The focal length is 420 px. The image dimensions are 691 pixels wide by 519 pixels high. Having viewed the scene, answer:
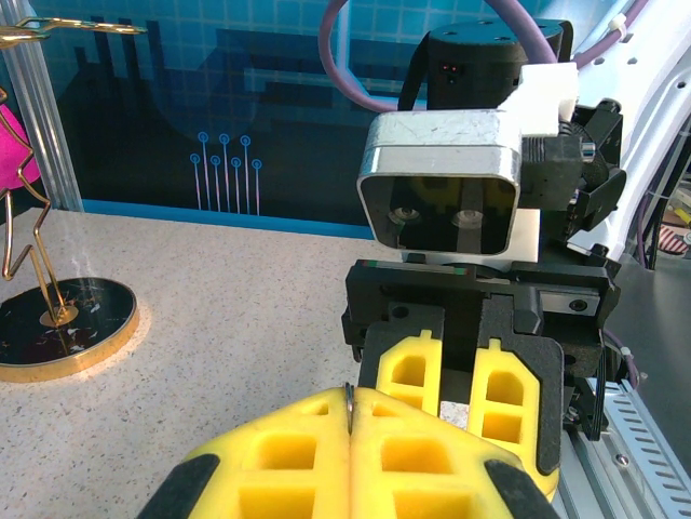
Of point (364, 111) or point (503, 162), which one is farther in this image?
point (364, 111)

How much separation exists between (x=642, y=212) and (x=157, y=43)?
2.656 feet

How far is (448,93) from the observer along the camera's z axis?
18.9 centimetres

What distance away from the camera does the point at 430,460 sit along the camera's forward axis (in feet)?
0.237

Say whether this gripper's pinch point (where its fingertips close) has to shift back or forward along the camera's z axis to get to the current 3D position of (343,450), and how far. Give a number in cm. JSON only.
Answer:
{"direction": "back", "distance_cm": 2.7}

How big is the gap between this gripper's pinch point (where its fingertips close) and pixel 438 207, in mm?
60

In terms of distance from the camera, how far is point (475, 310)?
0.152m

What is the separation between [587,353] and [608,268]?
0.276 m

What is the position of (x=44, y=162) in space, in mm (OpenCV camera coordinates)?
(-525, -168, 726)

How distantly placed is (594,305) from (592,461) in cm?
30.5

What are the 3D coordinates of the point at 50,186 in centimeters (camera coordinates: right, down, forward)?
(-53.0, -13.0, 74.6)

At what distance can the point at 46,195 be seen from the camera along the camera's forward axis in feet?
2.468

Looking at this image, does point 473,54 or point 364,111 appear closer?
point 473,54

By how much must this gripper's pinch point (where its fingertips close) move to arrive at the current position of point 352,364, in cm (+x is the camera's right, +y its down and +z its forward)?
(0.6, 8.0, 36.0)

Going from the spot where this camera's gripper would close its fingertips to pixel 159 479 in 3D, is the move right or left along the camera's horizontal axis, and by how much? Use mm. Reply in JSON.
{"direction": "left", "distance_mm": 148}

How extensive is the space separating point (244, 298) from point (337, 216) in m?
0.283

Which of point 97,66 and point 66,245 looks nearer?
point 66,245

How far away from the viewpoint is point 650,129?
357mm

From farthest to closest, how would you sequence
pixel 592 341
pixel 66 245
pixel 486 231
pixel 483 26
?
pixel 66 245 → pixel 483 26 → pixel 592 341 → pixel 486 231

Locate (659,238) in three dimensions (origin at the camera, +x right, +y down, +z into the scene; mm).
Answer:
(515, -34, 682)

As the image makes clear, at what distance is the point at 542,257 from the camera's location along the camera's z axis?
0.401m

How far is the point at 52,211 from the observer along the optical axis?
0.719 m

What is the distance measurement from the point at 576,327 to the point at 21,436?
0.430m

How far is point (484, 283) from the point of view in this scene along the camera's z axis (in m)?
0.149

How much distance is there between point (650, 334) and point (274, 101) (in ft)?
2.065

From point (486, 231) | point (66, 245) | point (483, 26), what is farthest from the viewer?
point (66, 245)

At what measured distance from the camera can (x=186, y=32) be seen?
637 mm
